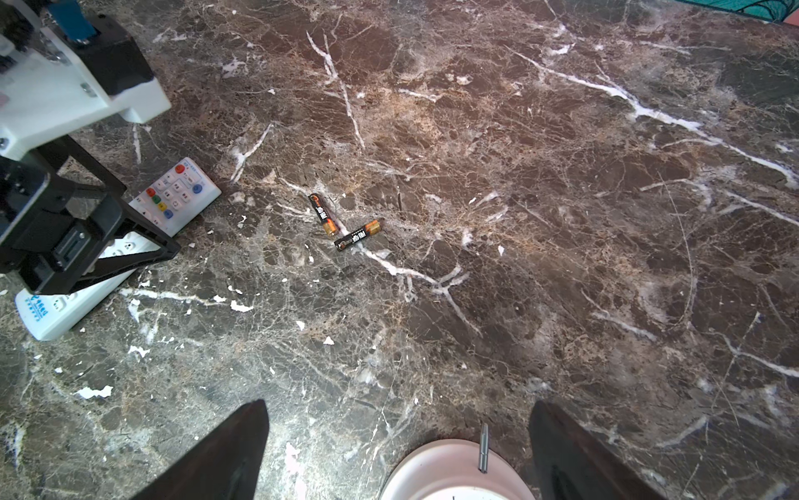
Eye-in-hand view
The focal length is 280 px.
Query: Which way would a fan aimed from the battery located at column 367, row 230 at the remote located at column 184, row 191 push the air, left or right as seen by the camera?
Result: left
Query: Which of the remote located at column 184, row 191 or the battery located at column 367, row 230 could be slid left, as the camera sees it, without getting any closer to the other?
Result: the remote
